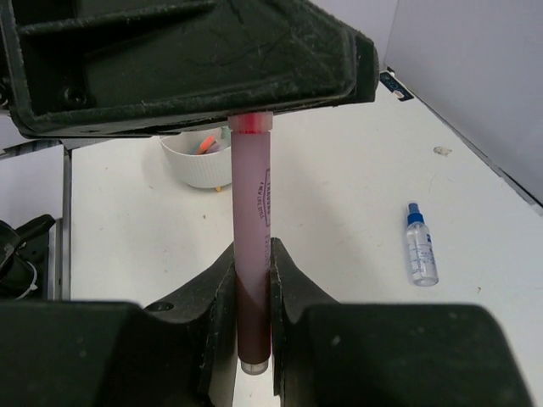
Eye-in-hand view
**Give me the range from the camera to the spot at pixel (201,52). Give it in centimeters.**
The camera is 8.0 cm from the spot at pixel (201,52).

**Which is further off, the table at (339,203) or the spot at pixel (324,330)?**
The table at (339,203), it's more distant.

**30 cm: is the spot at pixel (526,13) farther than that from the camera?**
yep

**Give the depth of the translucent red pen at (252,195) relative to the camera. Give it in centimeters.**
Maybe 9.7 cm.

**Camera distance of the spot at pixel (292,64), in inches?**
Estimated at 3.0 in.

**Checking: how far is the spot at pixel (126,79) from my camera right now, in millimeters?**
Roughly 87 mm from the viewpoint.

